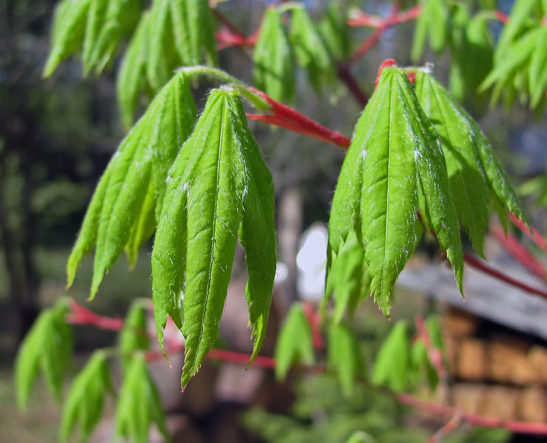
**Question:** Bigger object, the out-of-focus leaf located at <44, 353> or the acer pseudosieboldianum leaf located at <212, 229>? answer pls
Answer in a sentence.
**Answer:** Taking the out-of-focus leaf located at <44, 353> and the acer pseudosieboldianum leaf located at <212, 229> at their real sizes, the bigger is the acer pseudosieboldianum leaf.

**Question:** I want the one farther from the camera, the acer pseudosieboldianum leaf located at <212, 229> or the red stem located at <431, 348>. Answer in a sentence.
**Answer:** Of the acer pseudosieboldianum leaf located at <212, 229> and the red stem located at <431, 348>, the one farther from the camera is the red stem.

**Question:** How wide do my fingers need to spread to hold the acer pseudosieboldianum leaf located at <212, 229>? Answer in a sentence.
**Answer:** The acer pseudosieboldianum leaf located at <212, 229> is approximately 2.6 centimeters in width.

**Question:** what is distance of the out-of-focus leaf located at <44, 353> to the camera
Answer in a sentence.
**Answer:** The camera sees the out-of-focus leaf located at <44, 353> at a depth of 28.4 centimeters.

